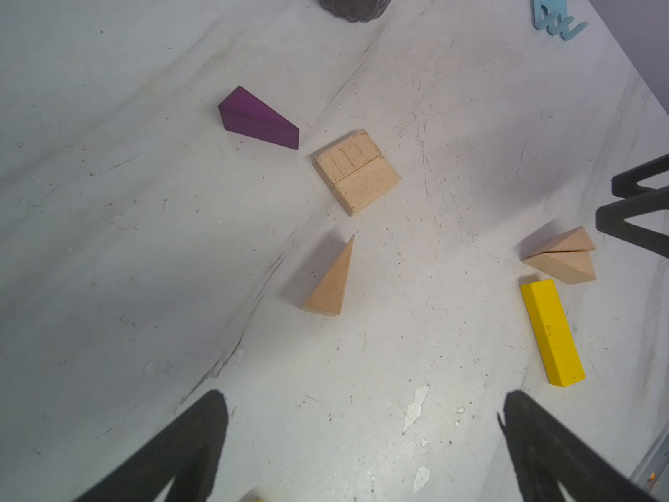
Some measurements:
<question>Before the grasp: does the rectangular block at <543, 304> fit within a 0.7 inches grip aperture? Answer yes or no.</question>
<answer>No</answer>
<question>For this image, determine the depth of the rectangular block at <543, 304>. Round it.</question>
<answer>About 11 inches</answer>
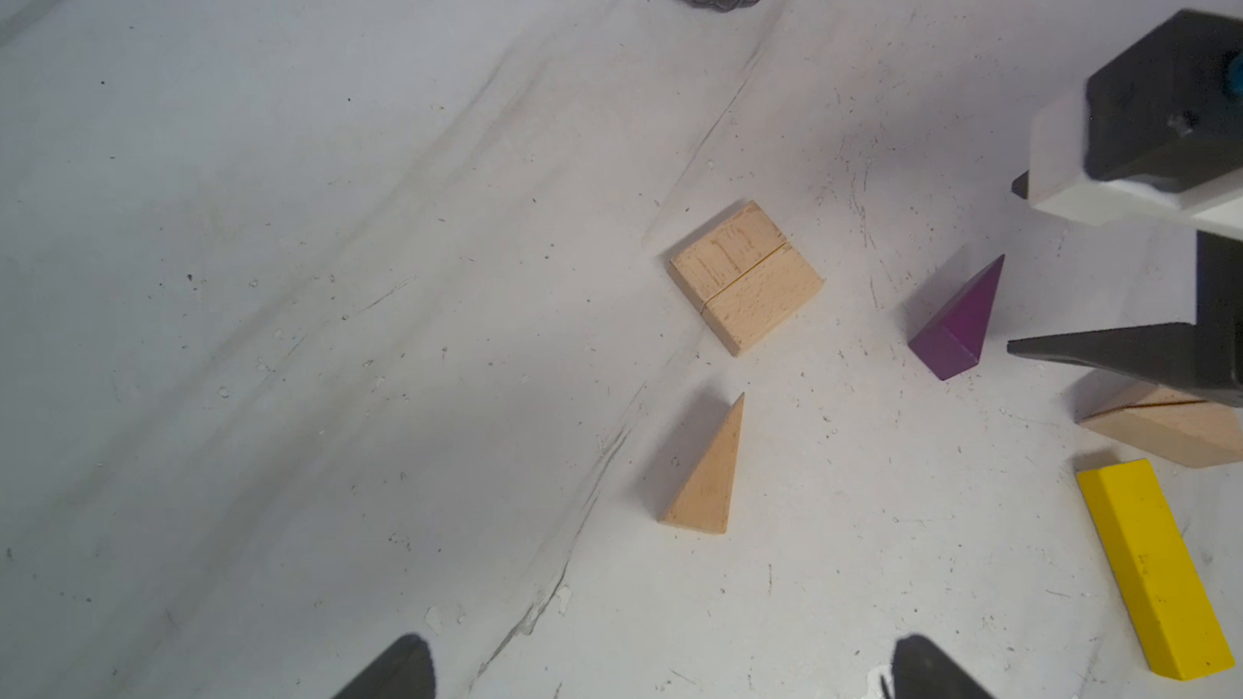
<question>For this image, determine the depth of the rectangular block at <1168, 604>. Round it.</question>
<answer>About 9 inches</answer>
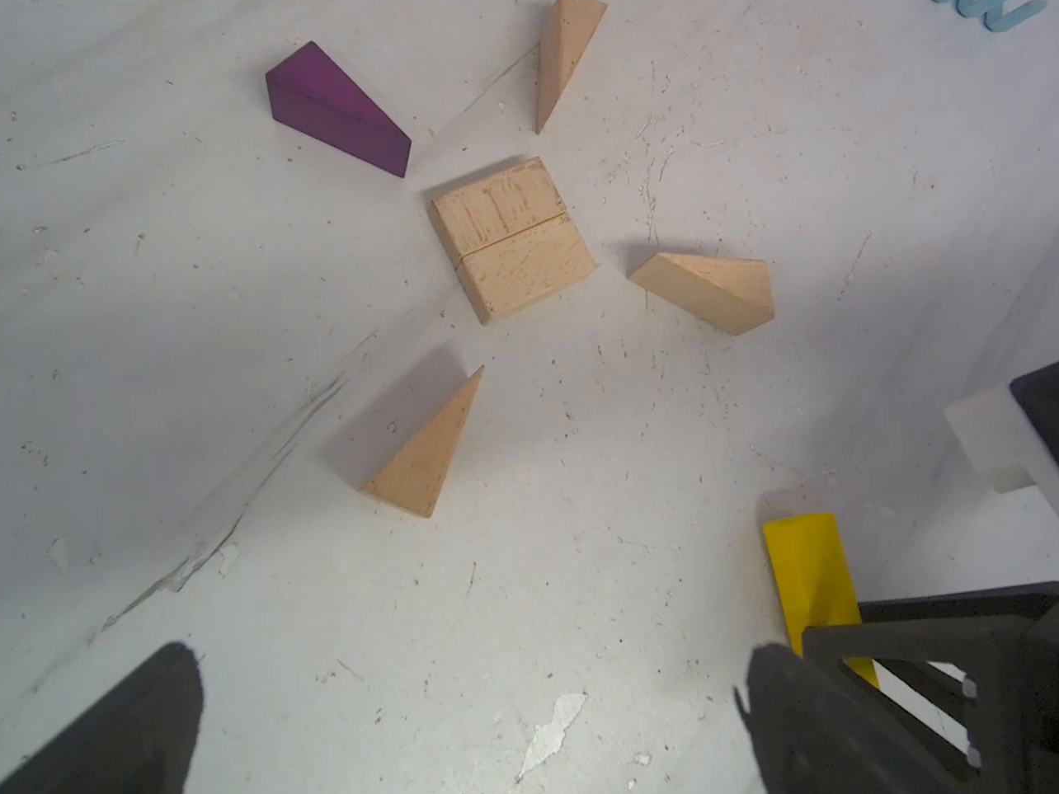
<question>For this image, determine the depth of the rectangular block at <511, 274>. Round it.</question>
<answer>About 10 inches</answer>
